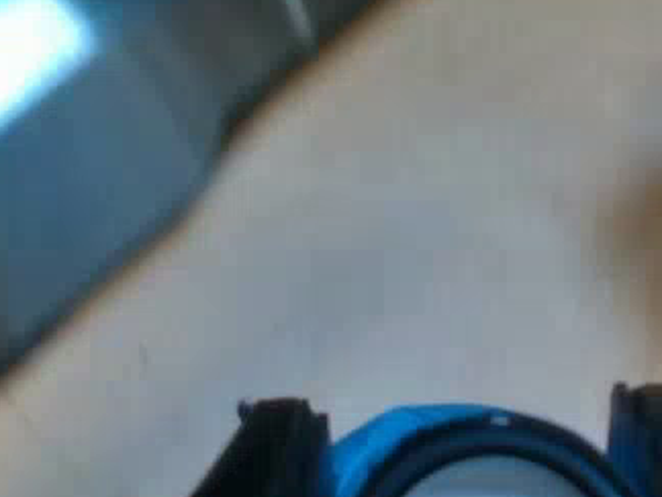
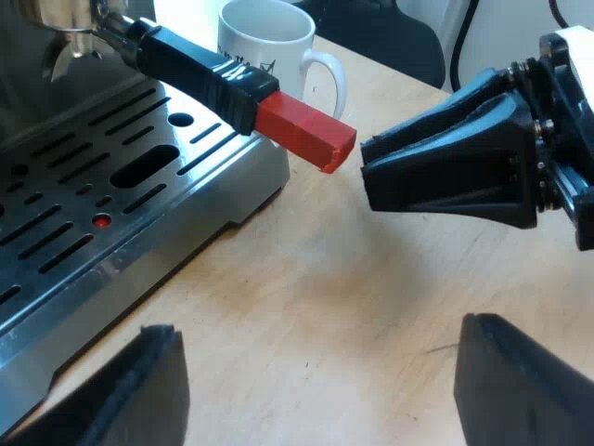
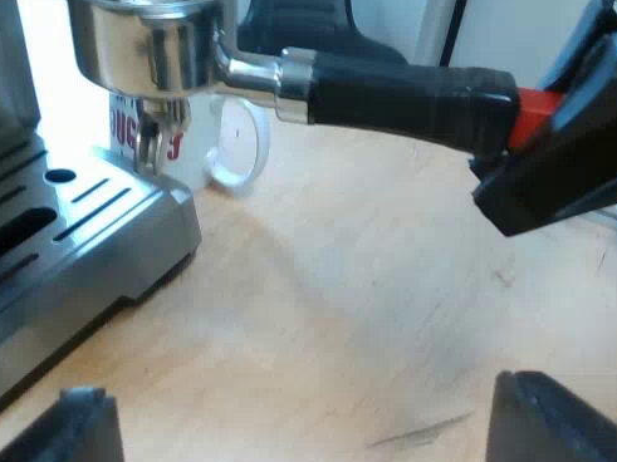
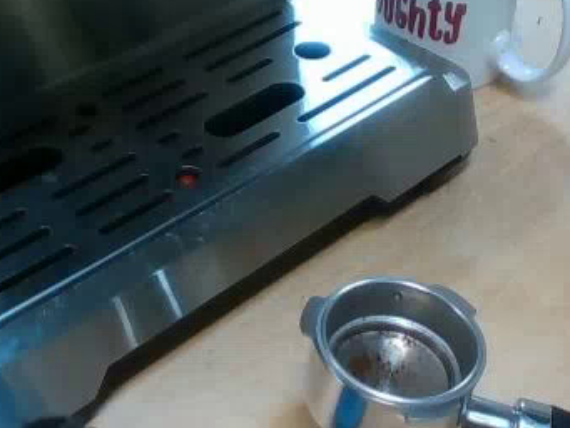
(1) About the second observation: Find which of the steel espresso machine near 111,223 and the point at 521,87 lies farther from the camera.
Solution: It's the steel espresso machine near 111,223.
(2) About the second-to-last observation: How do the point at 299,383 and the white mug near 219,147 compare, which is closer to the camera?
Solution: The point at 299,383 sits closer.
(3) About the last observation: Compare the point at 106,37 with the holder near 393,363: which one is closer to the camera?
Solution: Going with the holder near 393,363.
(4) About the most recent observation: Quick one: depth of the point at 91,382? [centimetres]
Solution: 37.8cm, roughly.
